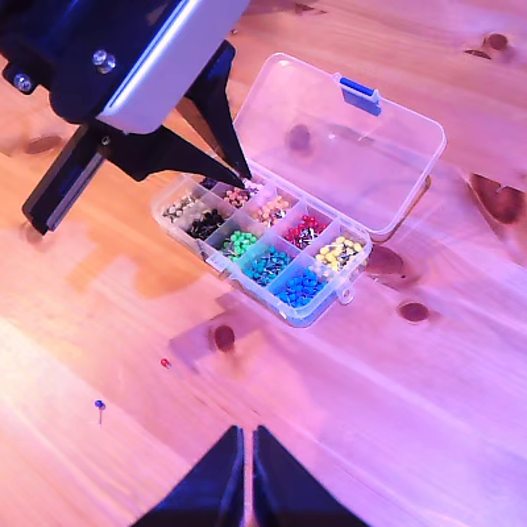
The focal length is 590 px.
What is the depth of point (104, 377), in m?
0.329
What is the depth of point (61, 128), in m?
0.444
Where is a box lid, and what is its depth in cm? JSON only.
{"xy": [362, 152], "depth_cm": 37.5}
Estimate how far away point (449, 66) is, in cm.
39.9
